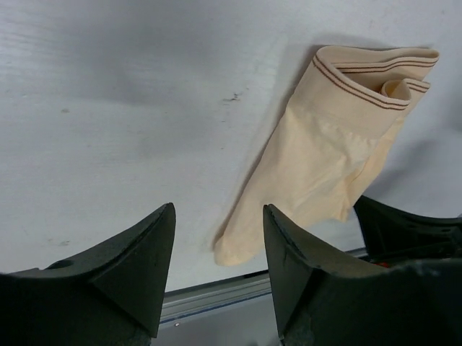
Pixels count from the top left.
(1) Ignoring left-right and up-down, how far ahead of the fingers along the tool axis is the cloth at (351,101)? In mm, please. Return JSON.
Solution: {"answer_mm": 86}
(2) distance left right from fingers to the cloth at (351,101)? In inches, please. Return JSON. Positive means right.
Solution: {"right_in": 3.5}
